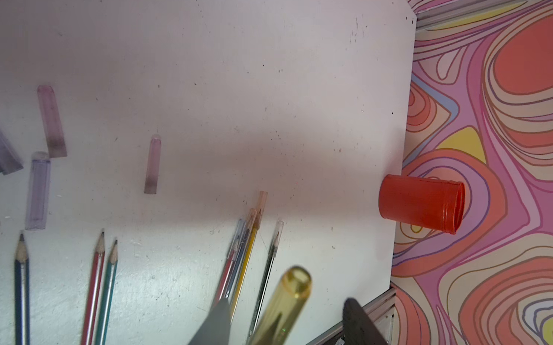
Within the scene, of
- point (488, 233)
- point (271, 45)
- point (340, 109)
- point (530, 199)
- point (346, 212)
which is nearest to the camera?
point (271, 45)

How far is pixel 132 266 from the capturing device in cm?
23.2

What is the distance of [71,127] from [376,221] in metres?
0.567

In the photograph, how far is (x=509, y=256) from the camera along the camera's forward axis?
0.531 meters

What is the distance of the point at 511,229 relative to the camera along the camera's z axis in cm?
53.2

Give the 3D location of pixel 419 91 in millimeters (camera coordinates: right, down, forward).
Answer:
(412, -218, 700)

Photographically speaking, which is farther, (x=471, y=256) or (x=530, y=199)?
(x=471, y=256)

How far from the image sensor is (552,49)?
510 millimetres

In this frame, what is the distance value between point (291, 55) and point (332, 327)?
0.463 metres

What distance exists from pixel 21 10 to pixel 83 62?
40mm

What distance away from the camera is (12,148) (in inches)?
6.94

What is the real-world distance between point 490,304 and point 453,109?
446 millimetres

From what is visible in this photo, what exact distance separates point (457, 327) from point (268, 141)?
2.144ft

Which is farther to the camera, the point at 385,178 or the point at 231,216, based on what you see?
the point at 385,178

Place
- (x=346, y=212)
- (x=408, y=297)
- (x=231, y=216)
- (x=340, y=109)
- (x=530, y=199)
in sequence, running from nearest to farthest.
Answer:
1. (x=231, y=216)
2. (x=340, y=109)
3. (x=346, y=212)
4. (x=530, y=199)
5. (x=408, y=297)

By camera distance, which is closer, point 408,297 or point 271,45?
point 271,45

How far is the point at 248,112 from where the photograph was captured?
1.004ft

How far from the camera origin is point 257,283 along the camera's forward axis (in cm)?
33.6

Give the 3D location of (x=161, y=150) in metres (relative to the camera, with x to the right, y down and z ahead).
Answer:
(-0.108, -0.020, 0.241)

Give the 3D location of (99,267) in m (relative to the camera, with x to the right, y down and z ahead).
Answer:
(-0.147, 0.074, 0.214)

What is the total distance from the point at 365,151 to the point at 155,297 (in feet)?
1.423

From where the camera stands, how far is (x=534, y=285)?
0.499 m

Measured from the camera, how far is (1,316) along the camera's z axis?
0.587ft
